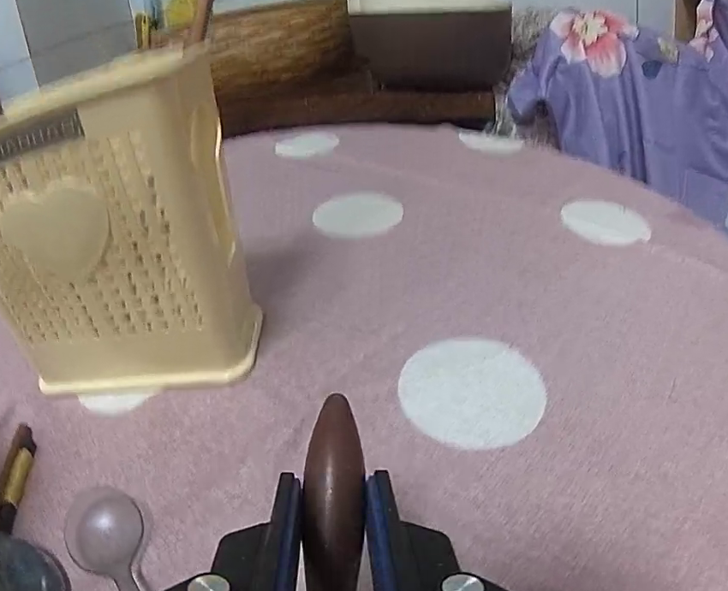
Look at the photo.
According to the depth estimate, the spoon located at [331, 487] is 11.3 centimetres from the camera.
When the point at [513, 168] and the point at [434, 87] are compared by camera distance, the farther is the point at [434, 87].
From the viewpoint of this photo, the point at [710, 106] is 65.0 centimetres away.
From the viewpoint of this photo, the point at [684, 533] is 16.1 centimetres away.
